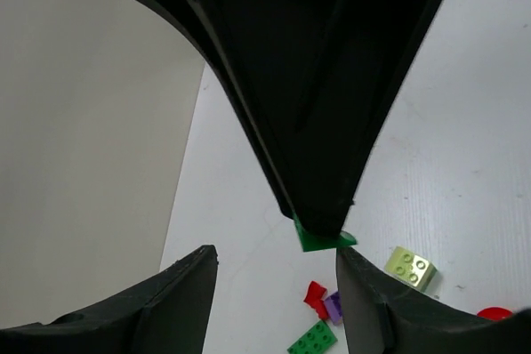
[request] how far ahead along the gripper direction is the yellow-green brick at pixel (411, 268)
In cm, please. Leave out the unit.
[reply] 11.1
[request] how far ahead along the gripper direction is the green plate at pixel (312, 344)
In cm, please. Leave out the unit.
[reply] 6.7
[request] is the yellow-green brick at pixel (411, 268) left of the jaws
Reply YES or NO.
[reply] NO
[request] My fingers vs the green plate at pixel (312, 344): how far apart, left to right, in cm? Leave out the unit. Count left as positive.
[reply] -3.8
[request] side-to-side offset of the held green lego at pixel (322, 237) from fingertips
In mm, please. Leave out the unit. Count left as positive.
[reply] -18
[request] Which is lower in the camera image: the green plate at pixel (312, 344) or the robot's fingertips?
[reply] the green plate at pixel (312, 344)
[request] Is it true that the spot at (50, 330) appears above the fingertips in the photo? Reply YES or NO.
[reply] NO
